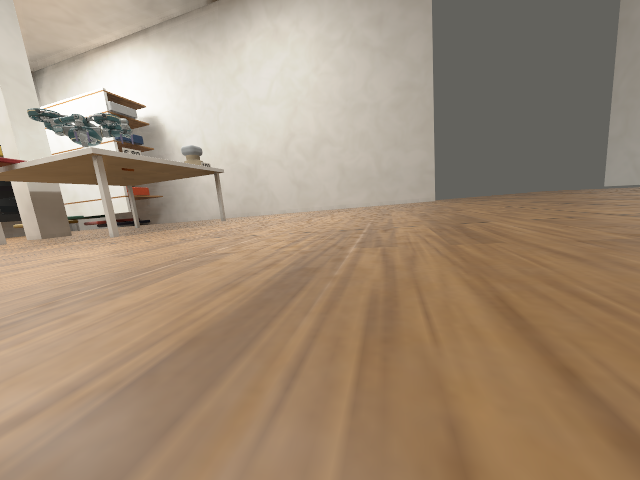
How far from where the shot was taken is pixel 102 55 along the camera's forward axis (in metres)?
5.251

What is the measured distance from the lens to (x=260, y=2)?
4176mm

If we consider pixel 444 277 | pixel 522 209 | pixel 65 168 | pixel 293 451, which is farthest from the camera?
pixel 65 168

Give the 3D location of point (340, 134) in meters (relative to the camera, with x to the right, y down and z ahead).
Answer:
(0.359, -1.848, 4.194)

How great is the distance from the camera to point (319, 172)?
4407 millimetres

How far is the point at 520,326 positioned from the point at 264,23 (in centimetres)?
569.5

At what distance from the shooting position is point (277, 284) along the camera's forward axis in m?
0.441

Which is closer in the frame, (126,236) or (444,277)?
(444,277)

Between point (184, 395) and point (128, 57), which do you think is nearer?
point (184, 395)

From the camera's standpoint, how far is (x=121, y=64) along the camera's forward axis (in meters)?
5.159

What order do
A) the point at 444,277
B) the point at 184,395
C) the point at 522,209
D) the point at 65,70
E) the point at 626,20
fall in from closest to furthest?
the point at 184,395 < the point at 444,277 < the point at 522,209 < the point at 626,20 < the point at 65,70

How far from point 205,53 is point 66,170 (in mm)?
3537

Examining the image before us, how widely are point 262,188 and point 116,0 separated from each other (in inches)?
158.32

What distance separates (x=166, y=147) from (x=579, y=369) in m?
6.503

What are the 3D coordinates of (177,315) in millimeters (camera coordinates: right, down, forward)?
(-205, 109, 344)

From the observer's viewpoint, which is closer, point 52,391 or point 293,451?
point 293,451

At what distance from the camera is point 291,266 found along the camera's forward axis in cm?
56.3

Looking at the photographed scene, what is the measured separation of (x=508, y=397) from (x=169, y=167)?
3.504m

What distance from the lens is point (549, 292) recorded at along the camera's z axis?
31.0cm

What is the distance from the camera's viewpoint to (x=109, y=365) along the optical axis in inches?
9.41

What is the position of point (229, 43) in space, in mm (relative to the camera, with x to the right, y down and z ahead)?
(-1681, -3651, 4447)

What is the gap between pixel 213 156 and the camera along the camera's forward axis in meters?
4.940

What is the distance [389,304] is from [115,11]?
706.8cm
